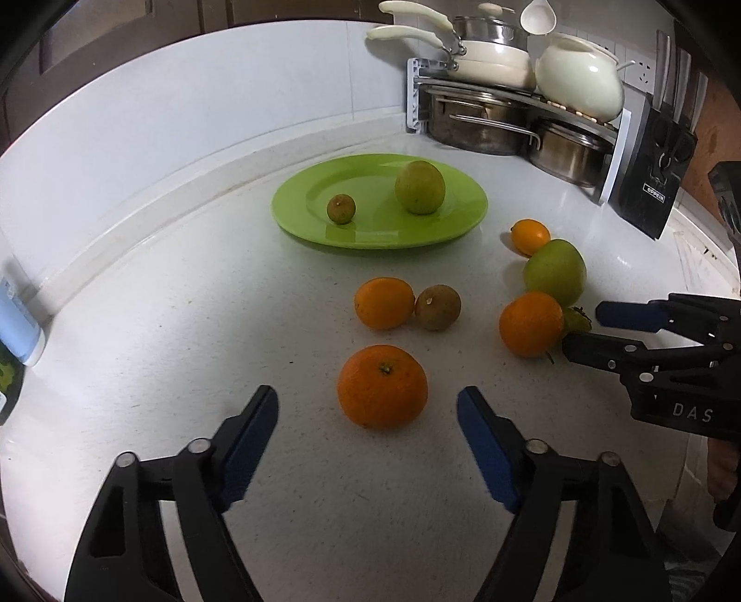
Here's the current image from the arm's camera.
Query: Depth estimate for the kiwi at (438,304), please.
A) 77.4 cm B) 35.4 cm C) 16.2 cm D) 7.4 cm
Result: C
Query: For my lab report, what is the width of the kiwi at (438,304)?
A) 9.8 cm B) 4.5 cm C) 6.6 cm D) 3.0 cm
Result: D
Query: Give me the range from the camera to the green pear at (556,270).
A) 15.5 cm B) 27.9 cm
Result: A
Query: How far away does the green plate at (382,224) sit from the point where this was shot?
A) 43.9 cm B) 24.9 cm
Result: B
